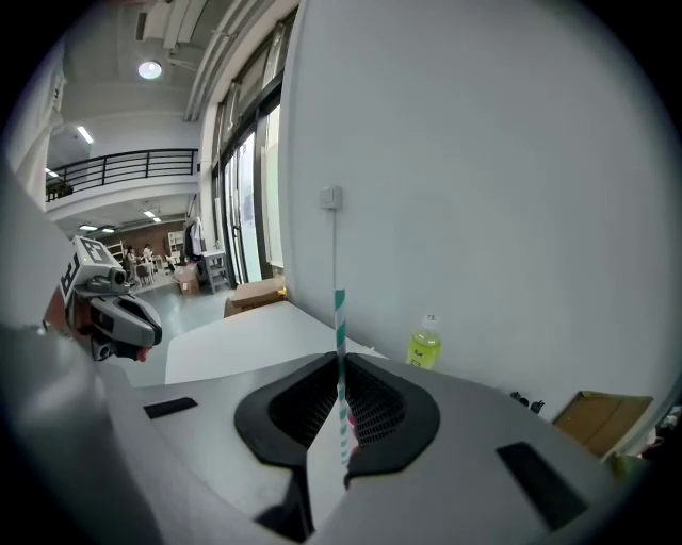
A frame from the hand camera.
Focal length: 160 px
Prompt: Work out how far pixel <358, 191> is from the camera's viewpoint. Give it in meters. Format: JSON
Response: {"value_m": 0.516}

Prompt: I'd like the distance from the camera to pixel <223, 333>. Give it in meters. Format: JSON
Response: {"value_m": 0.542}

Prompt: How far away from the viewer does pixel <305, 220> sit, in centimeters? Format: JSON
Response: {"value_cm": 70.7}

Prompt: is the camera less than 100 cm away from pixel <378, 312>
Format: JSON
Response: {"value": true}

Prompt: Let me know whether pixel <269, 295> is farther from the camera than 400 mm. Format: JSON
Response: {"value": true}

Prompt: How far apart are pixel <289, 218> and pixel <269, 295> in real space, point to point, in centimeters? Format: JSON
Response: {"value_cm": 42.1}

